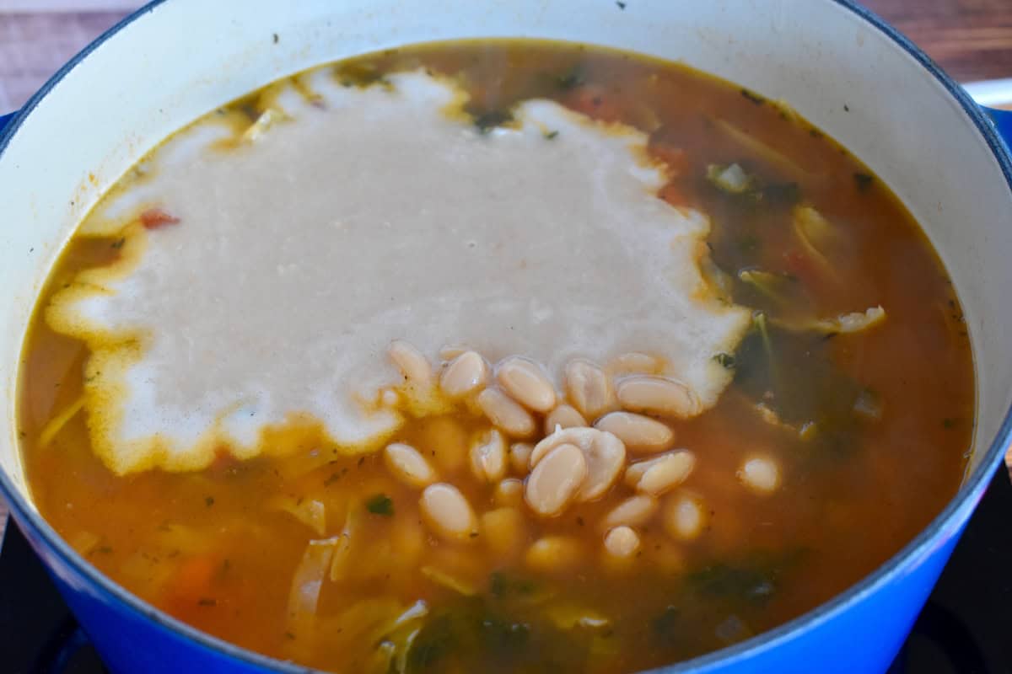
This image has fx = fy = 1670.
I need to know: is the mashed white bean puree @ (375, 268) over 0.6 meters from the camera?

no

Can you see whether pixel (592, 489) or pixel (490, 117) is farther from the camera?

pixel (490, 117)

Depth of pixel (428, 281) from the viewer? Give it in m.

roughly 0.436 meters

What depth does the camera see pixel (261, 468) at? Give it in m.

roughly 0.397 meters

